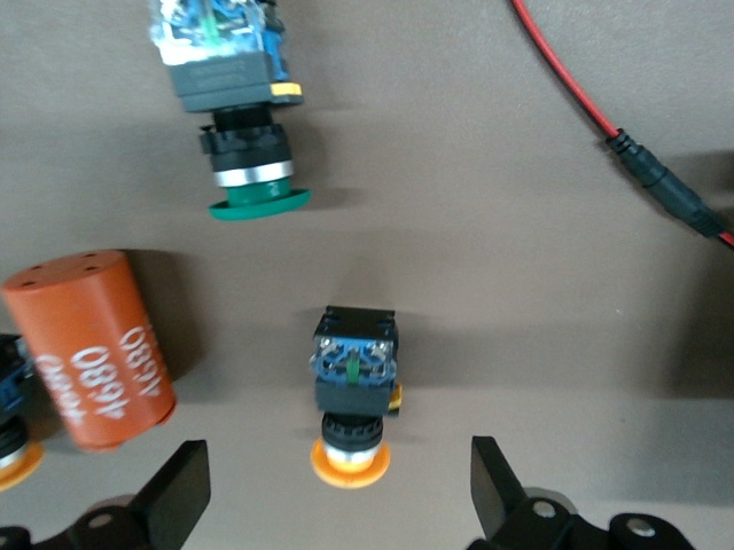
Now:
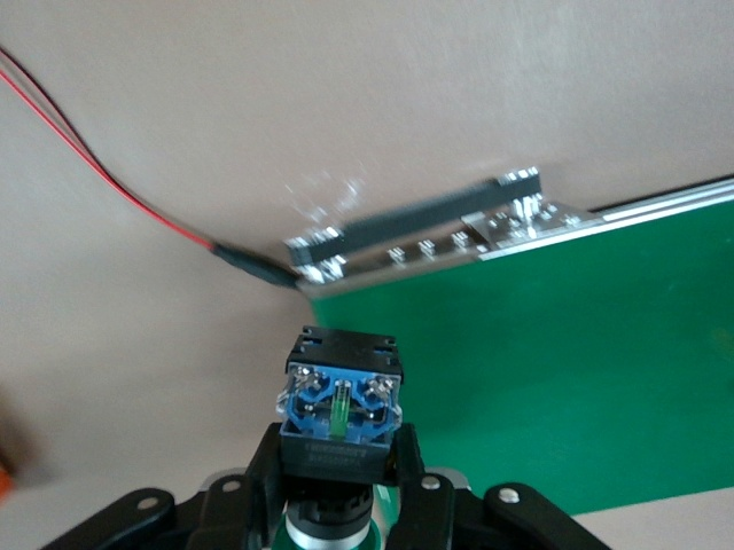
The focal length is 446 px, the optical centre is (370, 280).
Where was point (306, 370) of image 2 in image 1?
moved
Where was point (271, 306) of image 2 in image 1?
[635, 245]
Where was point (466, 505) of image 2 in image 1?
on the gripper
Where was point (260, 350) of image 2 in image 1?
[585, 301]
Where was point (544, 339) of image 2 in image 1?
out of view
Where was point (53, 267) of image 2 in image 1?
[340, 104]
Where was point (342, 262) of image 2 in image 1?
out of view
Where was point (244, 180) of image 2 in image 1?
[714, 38]
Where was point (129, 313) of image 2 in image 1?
[424, 204]
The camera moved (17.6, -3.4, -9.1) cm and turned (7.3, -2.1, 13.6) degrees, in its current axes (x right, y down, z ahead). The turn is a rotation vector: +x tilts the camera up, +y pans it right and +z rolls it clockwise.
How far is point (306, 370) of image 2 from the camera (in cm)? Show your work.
Match in image 1: it moved, so can't triangulate
Estimated depth ~ 14.4 cm
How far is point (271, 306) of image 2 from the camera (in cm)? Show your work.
Match in image 1: (635, 245)
Lens distortion: small
Corrected for the turn = (635, 245) rotated by (-7.3, 2.1, -13.6) degrees = (645, 237)
Shift in x = 645 - 271 = 374 px
Pixels from centre = 645 - 370 = 275 px
Depth = (focal length * move right - pixels from centre * move ahead) / shift = (446 * 17.6 - 275 * (-9.1)) / 374 = (7849.6 - (-2502.5)) / 374 = 10352.1 / 374 = 27.7 cm
